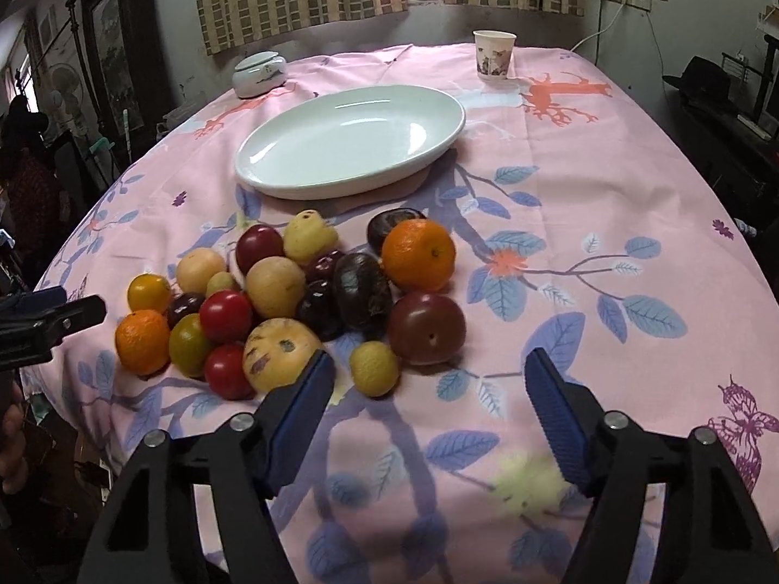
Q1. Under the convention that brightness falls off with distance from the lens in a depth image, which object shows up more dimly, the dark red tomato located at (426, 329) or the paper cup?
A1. The paper cup.

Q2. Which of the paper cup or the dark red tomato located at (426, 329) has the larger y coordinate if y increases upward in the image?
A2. The paper cup.

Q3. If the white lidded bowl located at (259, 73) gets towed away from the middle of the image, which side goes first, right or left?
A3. Left.

